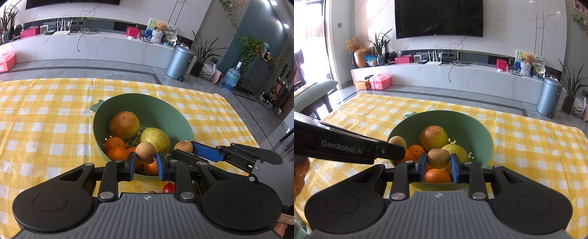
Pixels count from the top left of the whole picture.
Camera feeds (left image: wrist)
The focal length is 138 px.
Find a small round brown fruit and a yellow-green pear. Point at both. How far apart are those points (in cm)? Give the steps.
Small round brown fruit: pixel (145, 152), depth ≈ 14.6 cm
Yellow-green pear: pixel (155, 139), depth ≈ 26.0 cm
Gap in the image plane ≈ 1.7 cm
Depth gap = 26.0 − 14.6 = 11.4 cm
Distance = √(gap in the image plane² + depth gap²) = √(1.7² + 11.4²) = 11.5 cm
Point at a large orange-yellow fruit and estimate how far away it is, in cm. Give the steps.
Location: (124, 125)
Edge pixels: (110, 118), (138, 131)
Span in the image = √((138 − 110)² + (131 − 118)²) = 31 px
Physical span ≈ 6.2 cm
Depth = focal length × physical span / span in the image = 138 × 6.2 / 31 = 27.6 cm
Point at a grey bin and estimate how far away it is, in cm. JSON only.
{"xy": [179, 62], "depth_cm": 147.5}
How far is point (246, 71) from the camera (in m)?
2.047
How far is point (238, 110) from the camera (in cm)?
172.9
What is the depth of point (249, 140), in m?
0.486
